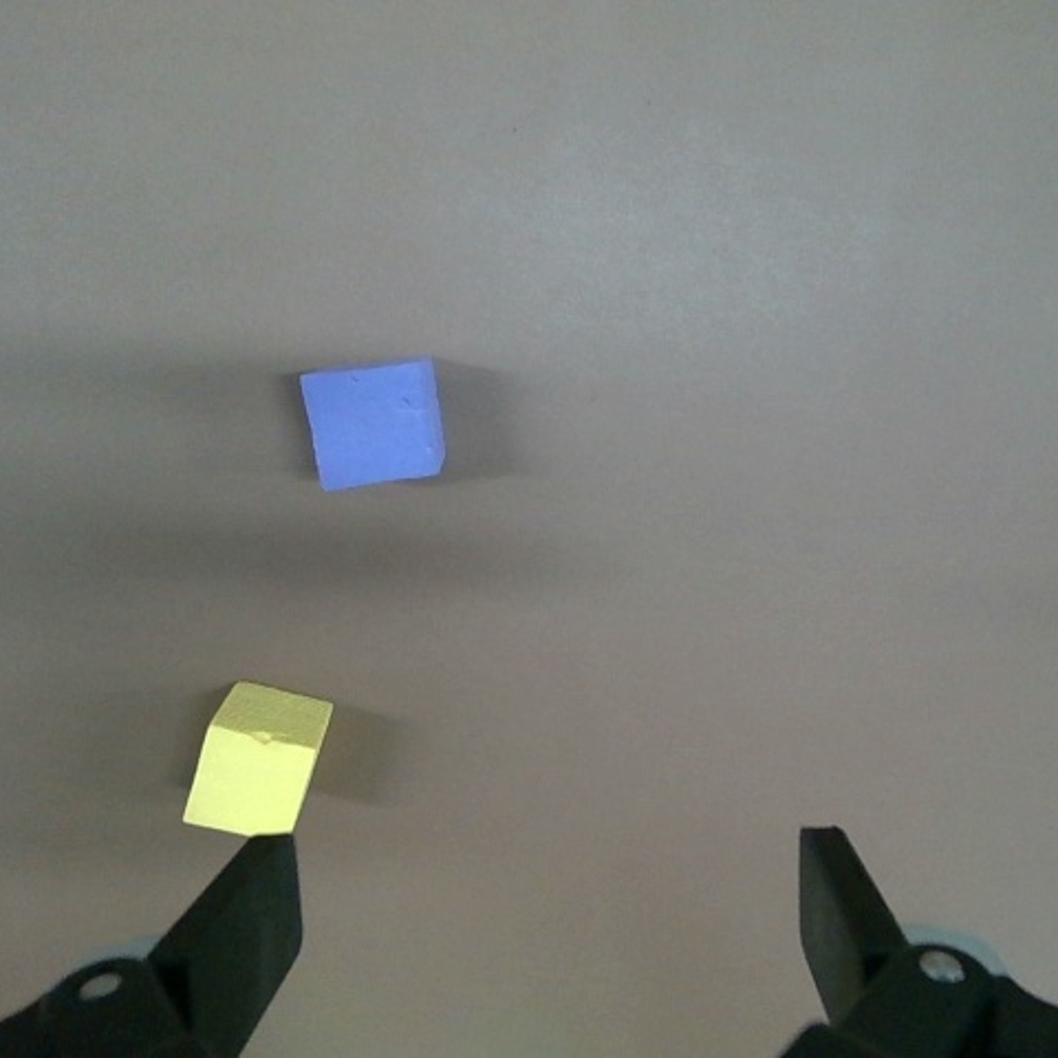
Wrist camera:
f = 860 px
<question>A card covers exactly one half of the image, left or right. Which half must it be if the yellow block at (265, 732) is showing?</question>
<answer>Right</answer>
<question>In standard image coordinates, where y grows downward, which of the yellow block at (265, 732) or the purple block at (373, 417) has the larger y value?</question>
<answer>The yellow block</answer>
